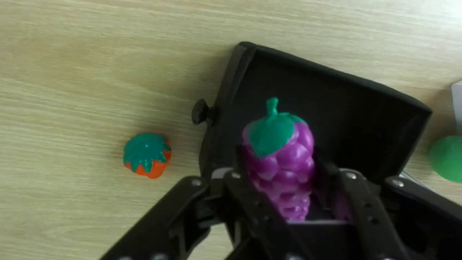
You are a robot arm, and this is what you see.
### Identify the one closer to the camera: the bumpy purple plastic grapes or the round orange-red plastic strawberry.
a) the round orange-red plastic strawberry
b) the bumpy purple plastic grapes
b) the bumpy purple plastic grapes

### I'm wondering whether the round orange-red plastic strawberry is less wide than 0.1 meters.
a) Yes
b) No
a) Yes

### How much distance lies between the bumpy purple plastic grapes at (288, 162) and the round orange-red plastic strawberry at (147, 155), point to point?
a) 0.150 meters
b) 0.075 meters
c) 0.302 meters
a) 0.150 meters

